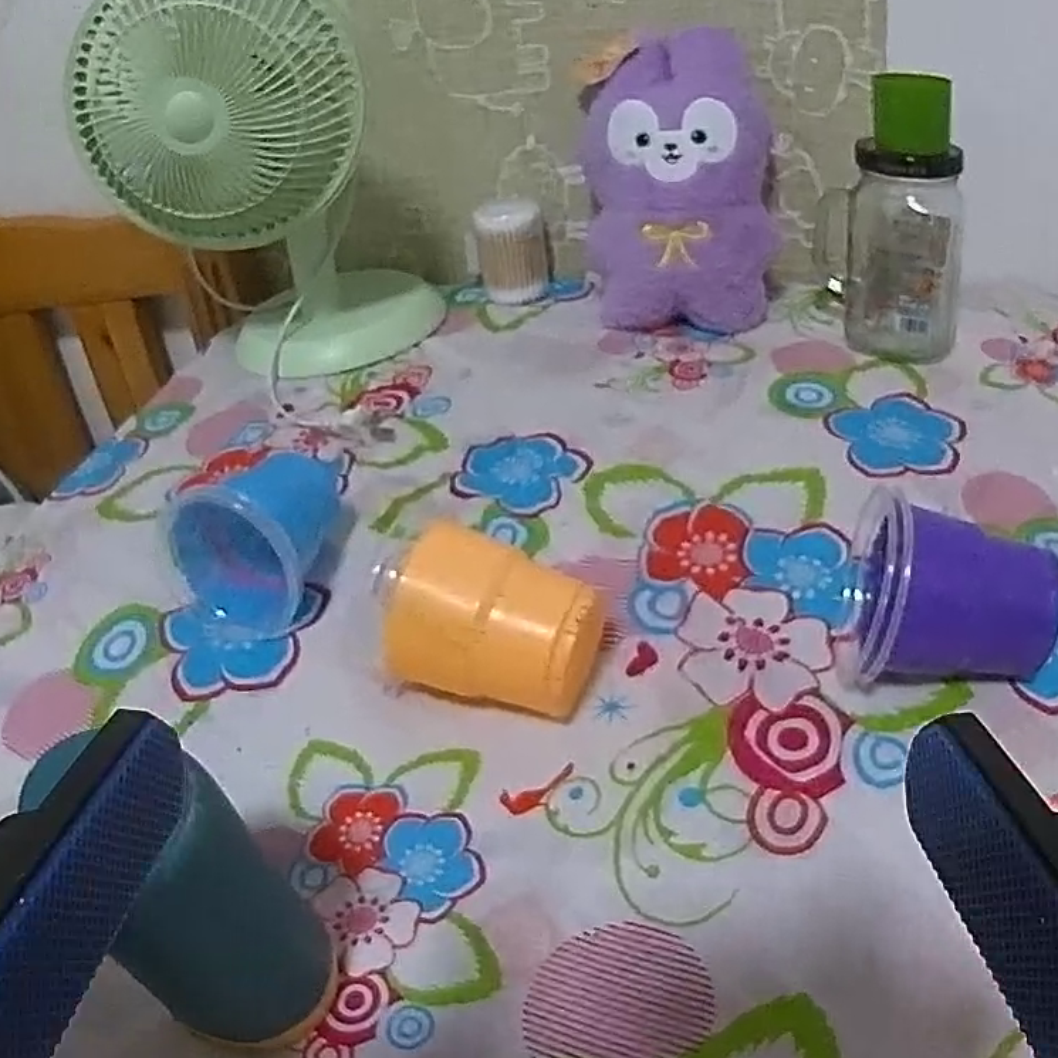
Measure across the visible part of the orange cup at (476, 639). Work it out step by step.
Real size ≈ 6.1 cm
Edges: (455, 696), (512, 548)
Apparent size = sqrt((512 - 455)^2 + (696 - 548)^2) = 159 px
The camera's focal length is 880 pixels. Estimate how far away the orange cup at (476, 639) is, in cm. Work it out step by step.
Depth = focal length * real size / apparent size = 880 * 6.1 / 159 = 33.8 cm
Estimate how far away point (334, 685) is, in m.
0.367
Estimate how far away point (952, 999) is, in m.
0.212
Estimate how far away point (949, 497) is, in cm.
42.2
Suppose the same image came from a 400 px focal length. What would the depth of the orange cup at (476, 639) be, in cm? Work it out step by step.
Depth = focal length * real size / apparent size = 400 * 6.1 / 159 = 15.3 cm
